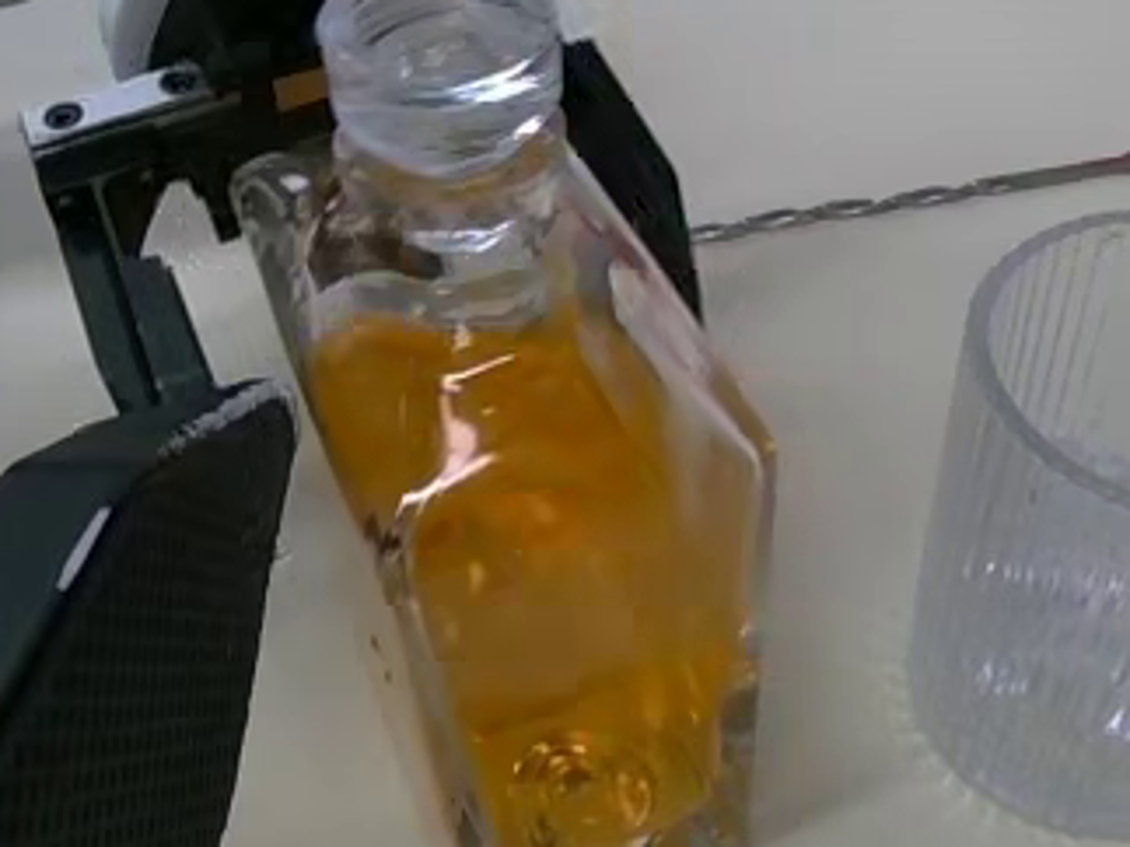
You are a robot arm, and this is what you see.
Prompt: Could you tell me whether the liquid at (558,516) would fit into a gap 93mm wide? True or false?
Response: True

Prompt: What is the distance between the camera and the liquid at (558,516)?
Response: 173mm

